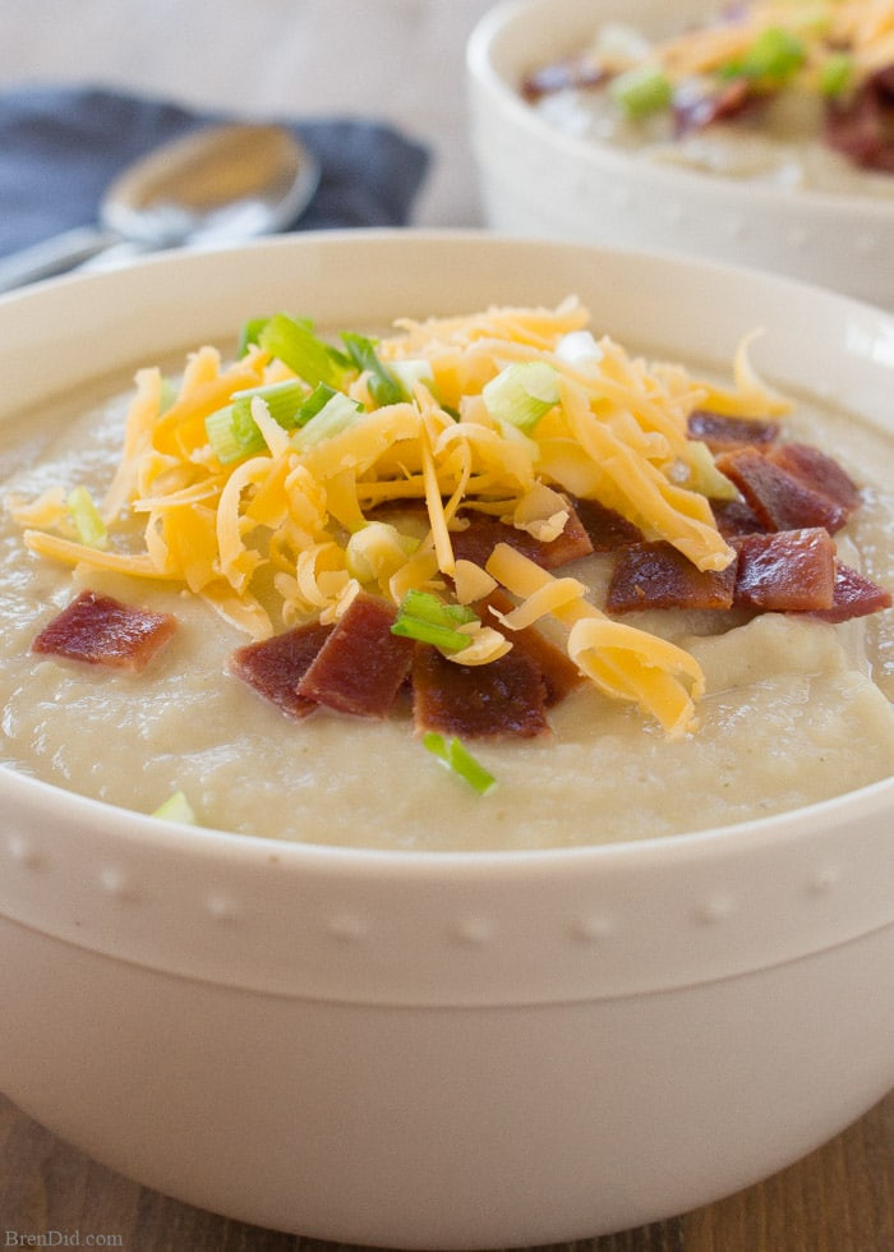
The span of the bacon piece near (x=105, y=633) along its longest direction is 1.8 cm.
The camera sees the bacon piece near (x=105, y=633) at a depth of 32.2 cm.
